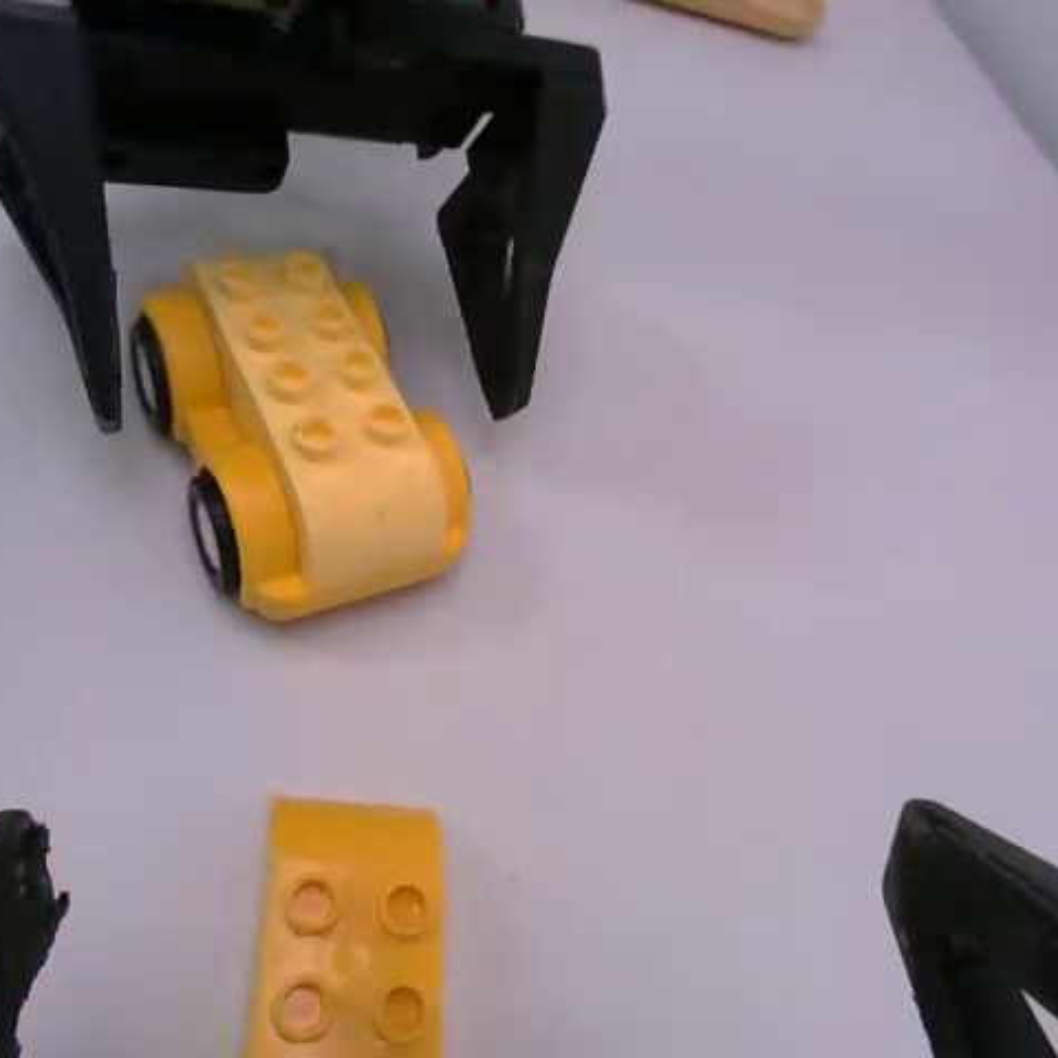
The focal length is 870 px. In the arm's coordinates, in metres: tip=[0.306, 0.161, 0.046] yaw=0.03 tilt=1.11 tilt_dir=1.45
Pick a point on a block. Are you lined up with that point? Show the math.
Block: at (344, 926)
Going straight down, the gripper lands at: (360, 963)
Offset right in the image ≈ -0.004 m
Offset up in the image ≈ 0.005 m
Image right, in the arm's axes = (cos(yaw), sin(yaw)) = (cos(0.03), sin(0.03)) = (1.000, 0.030)
Image up, in the arm's axes = (-sin(yaw), cos(yaw)) = (-0.030, 1.000)
Move = offset right * image right + offset up * image up = -0.004 * (1.000, 0.030) + 0.005 * (-0.030, 1.000) = (-0.004, 0.005) m
Goal = tip + move = (0.306, 0.161) + (-0.004, 0.005) = (0.302, 0.166) m
Length of the move = sqrt((-0.004)^2 + 0.005^2) = 0.006 m
Lined up (within 0.02 m)? 0.006 < 0.02, so yes
